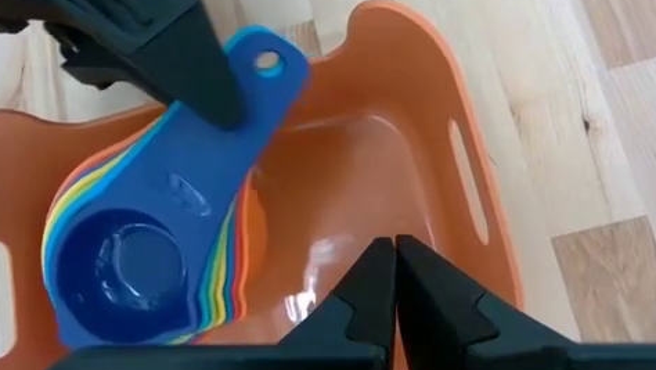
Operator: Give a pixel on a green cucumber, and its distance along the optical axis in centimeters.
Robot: I don't see any green cucumber in this image.
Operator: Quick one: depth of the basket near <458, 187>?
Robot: Approximately 20.7 cm.
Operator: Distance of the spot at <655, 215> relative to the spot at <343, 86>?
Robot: About 16.3 cm apart.
